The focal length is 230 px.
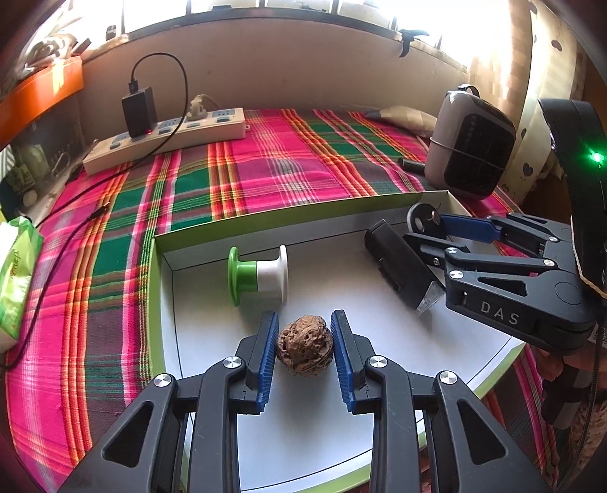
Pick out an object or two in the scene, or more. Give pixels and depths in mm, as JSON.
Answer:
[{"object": "green-edged box", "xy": [266, 220], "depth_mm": 140}, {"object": "green-and-white spool", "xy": [260, 275], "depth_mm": 117}, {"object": "brown walnut", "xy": [305, 351], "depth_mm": 96}]

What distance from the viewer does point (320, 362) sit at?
98mm

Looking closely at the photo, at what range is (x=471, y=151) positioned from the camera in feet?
0.630

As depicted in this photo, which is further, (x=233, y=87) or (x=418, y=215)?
(x=233, y=87)

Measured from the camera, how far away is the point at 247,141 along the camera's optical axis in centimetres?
27.0

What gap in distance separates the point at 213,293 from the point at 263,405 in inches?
3.40

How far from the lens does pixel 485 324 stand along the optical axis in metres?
0.080

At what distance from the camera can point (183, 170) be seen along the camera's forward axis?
0.221 m

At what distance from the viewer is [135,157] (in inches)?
9.21

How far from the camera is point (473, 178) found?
0.216 meters

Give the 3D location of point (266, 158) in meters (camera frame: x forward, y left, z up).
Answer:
(0.242, 0.041, 0.111)

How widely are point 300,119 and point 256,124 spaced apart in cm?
7.8

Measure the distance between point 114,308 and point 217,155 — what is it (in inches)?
7.84

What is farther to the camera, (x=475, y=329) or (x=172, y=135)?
(x=172, y=135)

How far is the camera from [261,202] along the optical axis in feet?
0.633

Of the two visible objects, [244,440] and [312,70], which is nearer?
[244,440]

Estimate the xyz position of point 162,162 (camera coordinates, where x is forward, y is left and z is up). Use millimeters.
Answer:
(233, 174, 118)

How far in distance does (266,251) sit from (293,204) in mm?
58
